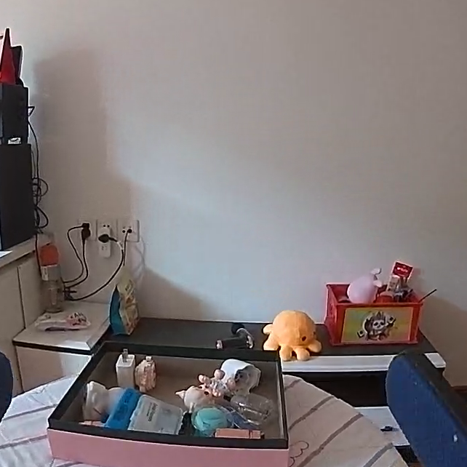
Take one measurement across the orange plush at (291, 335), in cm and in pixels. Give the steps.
Real size ≈ 16.7 cm
Opposite edges: (267, 335), (316, 335)
Size in pixels = 316 - 267 = 49 px
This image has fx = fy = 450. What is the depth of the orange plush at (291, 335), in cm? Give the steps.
Depth = focal length × real size / size in pixels = 450 × 16.7 / 49 = 153.4 cm
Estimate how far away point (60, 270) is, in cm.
177.9
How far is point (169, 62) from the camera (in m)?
1.636
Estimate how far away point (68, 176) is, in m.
1.741
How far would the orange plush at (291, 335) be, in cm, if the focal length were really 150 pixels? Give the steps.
Depth = focal length × real size / size in pixels = 150 × 16.7 / 49 = 51.1 cm
